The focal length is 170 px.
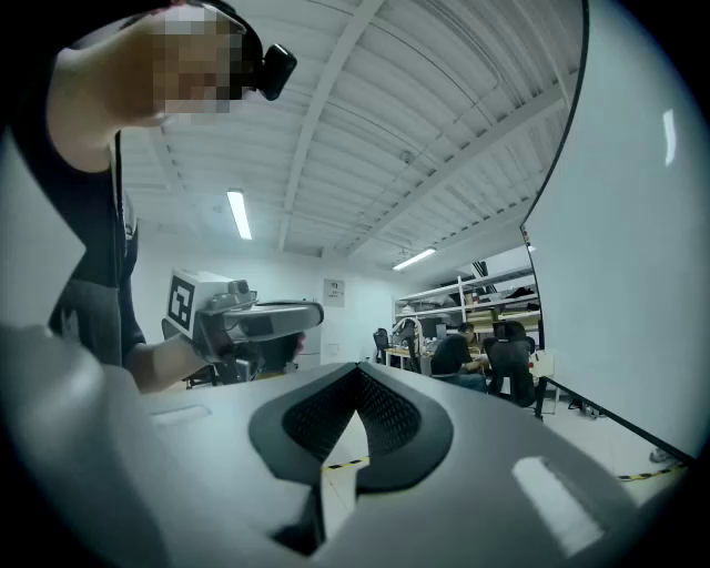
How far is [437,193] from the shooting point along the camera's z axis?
2009mm

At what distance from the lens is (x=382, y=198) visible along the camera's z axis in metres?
2.19

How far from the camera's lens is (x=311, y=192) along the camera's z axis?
207.9 cm

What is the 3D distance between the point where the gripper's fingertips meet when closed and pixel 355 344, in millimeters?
3575

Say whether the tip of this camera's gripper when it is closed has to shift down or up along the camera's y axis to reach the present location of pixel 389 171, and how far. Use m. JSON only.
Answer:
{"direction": "up", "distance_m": 1.350}

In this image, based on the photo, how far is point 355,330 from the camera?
3.52 meters

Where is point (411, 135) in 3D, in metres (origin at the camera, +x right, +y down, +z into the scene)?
(0.532, -1.415, 1.284)

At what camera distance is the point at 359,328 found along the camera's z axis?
358.7cm

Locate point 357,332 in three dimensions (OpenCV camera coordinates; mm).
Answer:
(43, 1066, 3542)

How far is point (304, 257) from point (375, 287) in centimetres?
179.0

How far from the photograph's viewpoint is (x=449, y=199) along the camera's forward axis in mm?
2079

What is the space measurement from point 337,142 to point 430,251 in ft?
7.29

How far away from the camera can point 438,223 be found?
2.68 metres

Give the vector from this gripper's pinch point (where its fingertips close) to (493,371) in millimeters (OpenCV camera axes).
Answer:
(1345, 810, 1162)

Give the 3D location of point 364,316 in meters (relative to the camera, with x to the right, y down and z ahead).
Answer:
(0.193, 0.761, 3.716)

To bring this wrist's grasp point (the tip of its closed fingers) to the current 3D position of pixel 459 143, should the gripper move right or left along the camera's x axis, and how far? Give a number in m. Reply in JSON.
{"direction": "right", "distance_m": 1.066}

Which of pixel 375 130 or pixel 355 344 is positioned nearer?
pixel 375 130

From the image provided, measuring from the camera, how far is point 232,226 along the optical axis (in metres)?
2.71

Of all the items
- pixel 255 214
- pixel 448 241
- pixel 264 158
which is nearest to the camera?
pixel 264 158

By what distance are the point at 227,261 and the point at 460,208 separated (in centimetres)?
421.6

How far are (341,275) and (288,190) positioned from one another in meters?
2.13

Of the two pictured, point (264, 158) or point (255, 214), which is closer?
point (264, 158)

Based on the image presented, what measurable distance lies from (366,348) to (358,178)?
3.24 metres

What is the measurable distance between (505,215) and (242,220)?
155.50 inches

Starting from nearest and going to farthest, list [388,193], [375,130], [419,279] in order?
[375,130] → [388,193] → [419,279]

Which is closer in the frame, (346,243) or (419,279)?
(346,243)

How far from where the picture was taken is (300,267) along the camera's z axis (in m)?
3.44
